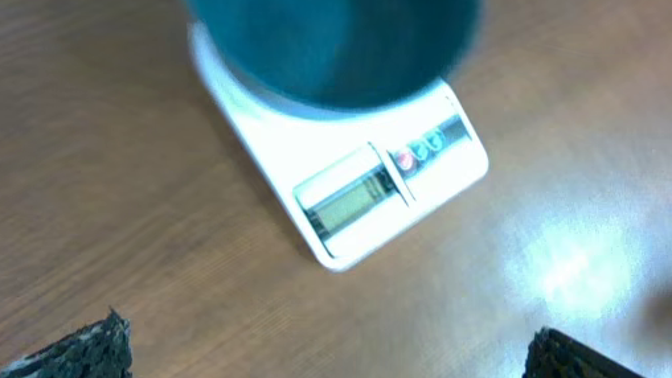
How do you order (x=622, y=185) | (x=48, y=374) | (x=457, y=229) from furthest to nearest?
(x=622, y=185), (x=457, y=229), (x=48, y=374)

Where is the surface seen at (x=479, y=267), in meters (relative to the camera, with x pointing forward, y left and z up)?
(0.325, -0.109, -0.060)

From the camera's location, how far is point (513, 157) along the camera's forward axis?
353mm

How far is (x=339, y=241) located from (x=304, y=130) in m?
0.078

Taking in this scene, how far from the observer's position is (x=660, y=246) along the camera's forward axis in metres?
0.369

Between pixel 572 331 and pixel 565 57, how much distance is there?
0.781 ft

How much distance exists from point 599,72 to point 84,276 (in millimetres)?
450

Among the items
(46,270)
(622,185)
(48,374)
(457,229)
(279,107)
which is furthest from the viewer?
(622,185)

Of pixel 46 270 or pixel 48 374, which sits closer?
pixel 48 374

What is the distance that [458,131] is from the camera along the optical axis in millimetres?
324

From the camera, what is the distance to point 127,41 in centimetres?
30.0

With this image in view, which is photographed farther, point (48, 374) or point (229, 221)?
point (229, 221)

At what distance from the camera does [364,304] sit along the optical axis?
29.9cm

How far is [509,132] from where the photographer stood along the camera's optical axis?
357 mm

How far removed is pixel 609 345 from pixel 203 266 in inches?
12.56

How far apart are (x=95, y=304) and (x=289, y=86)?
0.180 meters

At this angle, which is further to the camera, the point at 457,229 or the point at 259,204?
the point at 457,229

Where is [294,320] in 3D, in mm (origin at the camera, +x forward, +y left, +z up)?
(286, 28, -88)

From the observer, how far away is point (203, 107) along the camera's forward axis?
0.992ft

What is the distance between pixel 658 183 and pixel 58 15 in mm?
500

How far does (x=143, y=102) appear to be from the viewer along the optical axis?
29.4 centimetres

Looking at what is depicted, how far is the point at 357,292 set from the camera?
300mm

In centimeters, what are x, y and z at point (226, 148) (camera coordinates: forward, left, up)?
(30.0, 7.6, 2.8)
